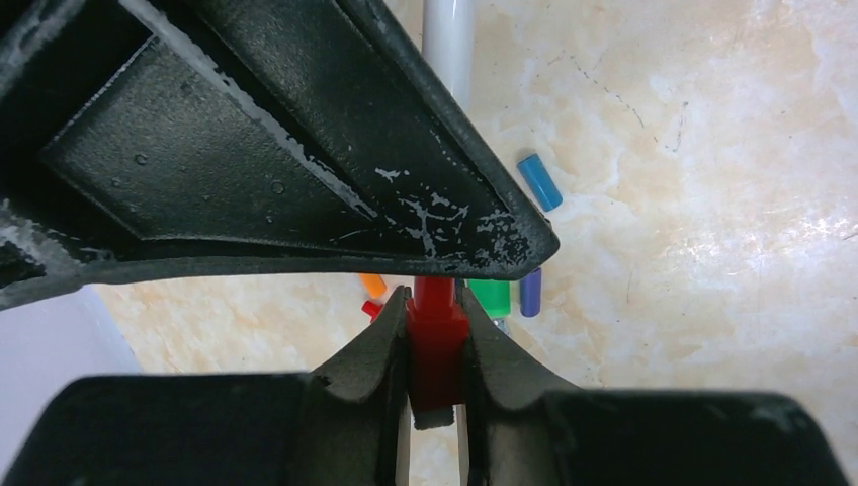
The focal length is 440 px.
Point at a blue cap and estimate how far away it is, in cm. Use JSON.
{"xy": [531, 167], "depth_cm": 23.1}
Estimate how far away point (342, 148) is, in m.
0.075
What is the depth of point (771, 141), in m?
0.193
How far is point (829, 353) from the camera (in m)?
0.217
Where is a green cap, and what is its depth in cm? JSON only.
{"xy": [490, 291], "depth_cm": 26.4}
